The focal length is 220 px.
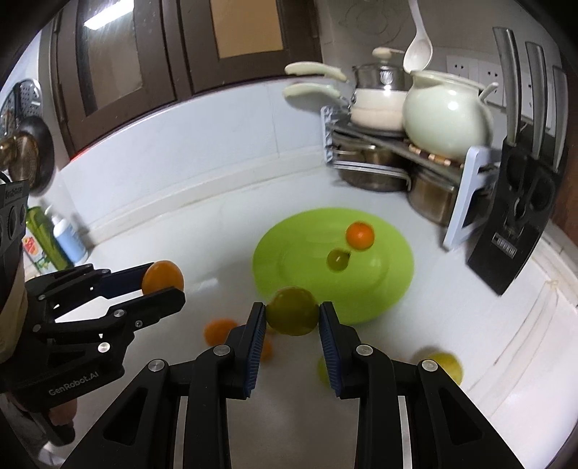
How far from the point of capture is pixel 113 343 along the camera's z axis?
7.5cm

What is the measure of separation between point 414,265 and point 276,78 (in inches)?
21.17

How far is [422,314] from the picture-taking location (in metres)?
0.226

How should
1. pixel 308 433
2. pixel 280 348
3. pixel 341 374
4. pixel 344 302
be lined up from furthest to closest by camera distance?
pixel 344 302, pixel 280 348, pixel 308 433, pixel 341 374

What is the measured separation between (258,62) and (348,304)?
1.914 feet

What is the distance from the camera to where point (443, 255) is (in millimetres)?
289

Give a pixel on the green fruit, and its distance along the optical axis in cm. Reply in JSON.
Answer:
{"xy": [293, 316], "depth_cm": 11.0}

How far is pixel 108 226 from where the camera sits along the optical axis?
1.473 feet

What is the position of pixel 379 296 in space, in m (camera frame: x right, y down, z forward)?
(0.101, 0.056, 0.242)

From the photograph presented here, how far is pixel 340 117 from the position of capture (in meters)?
0.478

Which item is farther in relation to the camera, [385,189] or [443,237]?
[385,189]

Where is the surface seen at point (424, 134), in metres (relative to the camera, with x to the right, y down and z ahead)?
(0.188, -0.162, 0.247)

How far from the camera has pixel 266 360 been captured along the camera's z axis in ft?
0.697

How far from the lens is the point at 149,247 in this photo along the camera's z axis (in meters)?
0.399

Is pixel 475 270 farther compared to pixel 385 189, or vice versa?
pixel 385 189

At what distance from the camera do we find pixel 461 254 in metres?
0.283

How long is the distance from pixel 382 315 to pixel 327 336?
174mm

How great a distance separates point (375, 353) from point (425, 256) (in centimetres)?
28.0
